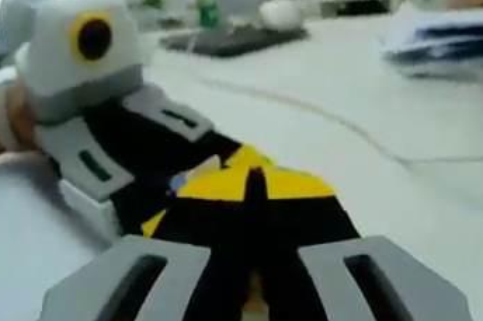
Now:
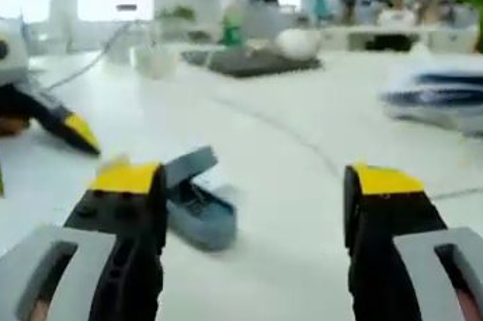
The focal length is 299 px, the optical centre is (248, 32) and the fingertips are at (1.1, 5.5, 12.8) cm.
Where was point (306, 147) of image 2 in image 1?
[328, 119]
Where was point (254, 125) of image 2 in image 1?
[259, 103]
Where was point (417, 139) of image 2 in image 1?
[440, 96]
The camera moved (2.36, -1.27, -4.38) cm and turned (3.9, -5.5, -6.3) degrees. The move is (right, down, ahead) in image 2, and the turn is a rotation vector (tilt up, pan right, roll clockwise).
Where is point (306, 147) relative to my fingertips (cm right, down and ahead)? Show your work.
In image 1: (328, 119)
Lens distortion: small
Without the rotation = (328, 119) rotated by (-3.9, 5.5, 6.3) degrees = (350, 155)
Parallax in x = 350 - 306 = 44 px
Pixels from centre = 350 - 248 = 102 px
Depth = (focal length * move right - pixels from centre * move ahead) / parallax = (299 * 2.36 - 102 * (-4.38)) / 44 = (705.64 - (-446.76)) / 44 = 1152.4 / 44 = 26.2 cm
Right of the camera ~ 5.4 cm
Down from the camera ~ 10.8 cm
From the fingertips = (right, down, depth) - fingertips = (5.4, 10.8, 26.2) - (1.1, 5.5, 12.8) = (4.3, 5.3, 13.4) cm
Is that point where the fingertips would close? no
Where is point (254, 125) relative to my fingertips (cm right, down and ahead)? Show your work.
In image 1: (259, 103)
Lens distortion: small
Without the rotation = (259, 103) rotated by (-3.9, 5.5, 6.3) degrees = (279, 128)
Parallax in x = 279 - 254 = 25 px
Pixels from centre = 279 - 248 = 31 px
Depth = (focal length * move right - pixels from centre * move ahead) / parallax = (299 * 2.36 - 31 * (-4.38)) / 25 = (705.64 - (-135.78)) / 25 = 841.42 / 25 = 33.7 cm
Right of the camera ~ 0.7 cm
Down from the camera ~ 10.9 cm
From the fingertips = (right, down, depth) - fingertips = (0.7, 10.9, 33.7) - (1.1, 5.5, 12.8) = (-0.4, 5.4, 20.9) cm
Is that point where the fingertips would close? no
